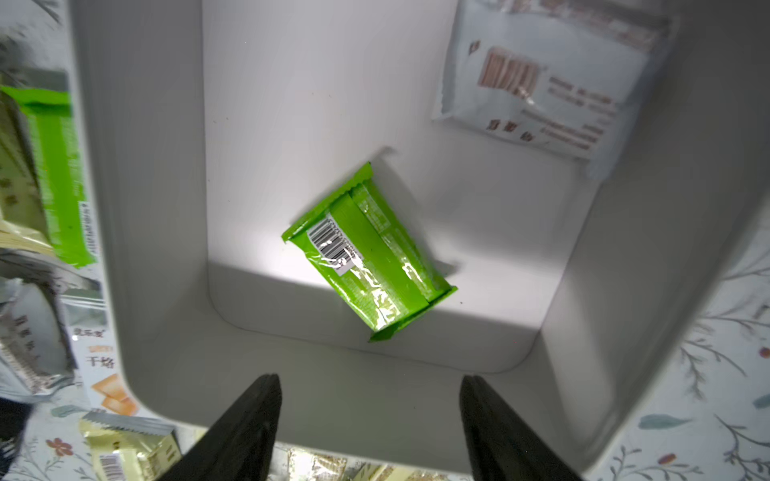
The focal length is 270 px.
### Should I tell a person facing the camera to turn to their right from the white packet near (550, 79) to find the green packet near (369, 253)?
yes

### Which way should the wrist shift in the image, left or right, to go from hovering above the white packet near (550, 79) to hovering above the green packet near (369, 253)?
left

